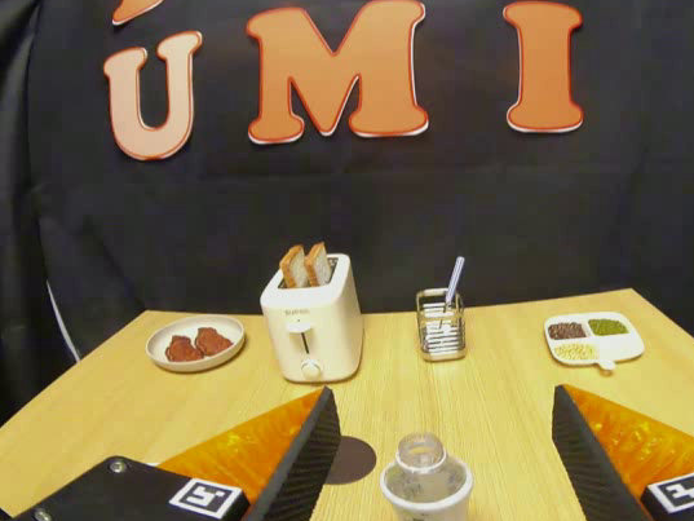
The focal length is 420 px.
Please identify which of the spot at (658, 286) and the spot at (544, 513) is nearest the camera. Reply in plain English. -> Between the spot at (658, 286) and the spot at (544, 513), the one closer to the camera is the spot at (544, 513).
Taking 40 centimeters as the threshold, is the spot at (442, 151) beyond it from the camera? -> yes
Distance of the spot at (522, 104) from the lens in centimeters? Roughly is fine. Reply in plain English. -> The camera is separated from the spot at (522, 104) by 67 centimeters.
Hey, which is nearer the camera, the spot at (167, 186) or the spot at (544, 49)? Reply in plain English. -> In the depth comparison of the spot at (167, 186) and the spot at (544, 49), the closer one is the spot at (544, 49).
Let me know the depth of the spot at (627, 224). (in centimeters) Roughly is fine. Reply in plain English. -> As far as I can tell, the spot at (627, 224) is 70 centimeters from the camera.
